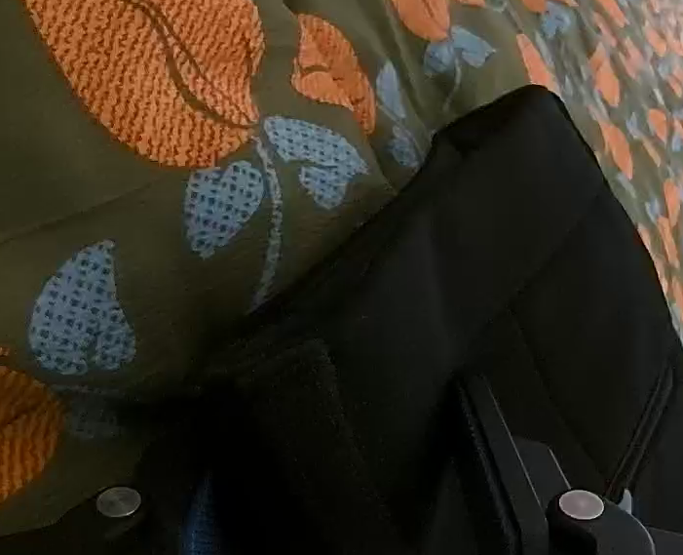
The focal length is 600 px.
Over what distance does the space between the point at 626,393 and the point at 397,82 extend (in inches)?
4.05

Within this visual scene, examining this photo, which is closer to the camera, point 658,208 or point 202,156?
point 202,156

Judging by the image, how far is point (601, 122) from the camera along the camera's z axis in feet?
1.023

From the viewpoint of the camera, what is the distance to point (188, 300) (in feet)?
0.327

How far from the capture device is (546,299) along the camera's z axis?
13.6 centimetres

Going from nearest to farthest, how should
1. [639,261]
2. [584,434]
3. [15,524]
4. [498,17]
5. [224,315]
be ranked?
[15,524] < [224,315] < [584,434] < [639,261] < [498,17]

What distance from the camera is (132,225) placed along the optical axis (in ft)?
0.299

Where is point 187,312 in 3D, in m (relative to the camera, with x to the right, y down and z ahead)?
(-0.026, 0.006, 0.100)

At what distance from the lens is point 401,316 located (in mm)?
107

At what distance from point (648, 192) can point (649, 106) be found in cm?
10.8

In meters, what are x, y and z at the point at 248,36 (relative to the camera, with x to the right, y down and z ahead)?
(-0.018, -0.047, 0.110)

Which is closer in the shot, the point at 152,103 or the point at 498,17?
the point at 152,103

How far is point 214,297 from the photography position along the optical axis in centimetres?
10.3

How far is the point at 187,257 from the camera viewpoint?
0.323 ft

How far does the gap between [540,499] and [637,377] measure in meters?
0.083

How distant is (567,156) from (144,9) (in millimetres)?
113

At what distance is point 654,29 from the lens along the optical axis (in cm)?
55.5

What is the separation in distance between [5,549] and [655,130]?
1.524ft

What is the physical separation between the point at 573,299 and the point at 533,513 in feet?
0.249

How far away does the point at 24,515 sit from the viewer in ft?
0.271

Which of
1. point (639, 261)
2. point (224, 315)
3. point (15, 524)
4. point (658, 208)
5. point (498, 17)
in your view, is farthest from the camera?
point (658, 208)

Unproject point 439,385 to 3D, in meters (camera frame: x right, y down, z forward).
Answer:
(0.018, 0.020, 0.111)

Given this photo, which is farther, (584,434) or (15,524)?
(584,434)
